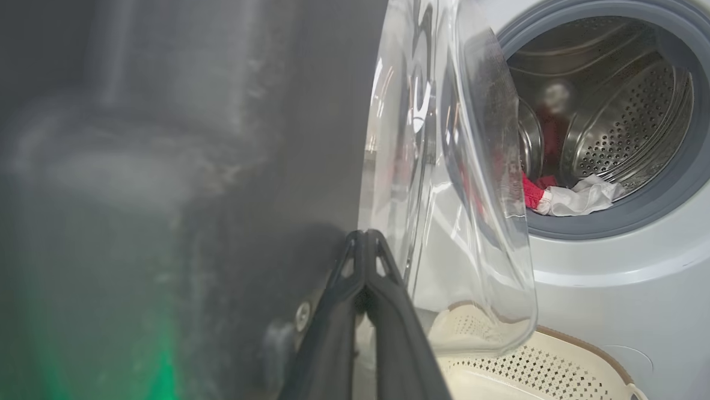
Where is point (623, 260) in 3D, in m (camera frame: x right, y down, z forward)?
(0.408, 0.092, 0.417)

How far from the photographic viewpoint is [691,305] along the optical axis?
1.251 feet

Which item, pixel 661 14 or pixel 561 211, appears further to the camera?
pixel 561 211

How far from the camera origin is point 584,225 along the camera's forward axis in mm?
434

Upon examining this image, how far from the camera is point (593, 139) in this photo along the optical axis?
0.655 meters

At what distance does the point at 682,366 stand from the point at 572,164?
44.9cm

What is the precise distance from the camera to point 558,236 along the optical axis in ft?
1.480

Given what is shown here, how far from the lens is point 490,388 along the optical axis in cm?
52.7

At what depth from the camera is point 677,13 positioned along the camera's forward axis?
0.964 ft

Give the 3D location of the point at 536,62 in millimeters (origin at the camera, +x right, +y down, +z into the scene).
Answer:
(410, -311, 652)

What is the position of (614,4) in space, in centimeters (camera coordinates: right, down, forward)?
(29.7, -22.5, 31.9)

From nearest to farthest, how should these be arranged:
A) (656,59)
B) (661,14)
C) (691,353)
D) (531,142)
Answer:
(661,14) → (691,353) → (656,59) → (531,142)

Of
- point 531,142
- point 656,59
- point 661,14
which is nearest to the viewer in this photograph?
point 661,14

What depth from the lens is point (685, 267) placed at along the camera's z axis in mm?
369

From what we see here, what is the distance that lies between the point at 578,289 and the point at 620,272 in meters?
0.065

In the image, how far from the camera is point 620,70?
582mm

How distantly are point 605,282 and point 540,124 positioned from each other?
1.358ft

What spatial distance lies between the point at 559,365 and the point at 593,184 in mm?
326

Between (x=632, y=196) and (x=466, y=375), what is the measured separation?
42.6cm

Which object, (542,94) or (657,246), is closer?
(657,246)

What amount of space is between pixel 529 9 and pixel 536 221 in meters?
0.307

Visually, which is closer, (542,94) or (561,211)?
(561,211)

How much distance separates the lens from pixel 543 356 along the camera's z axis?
0.495 m
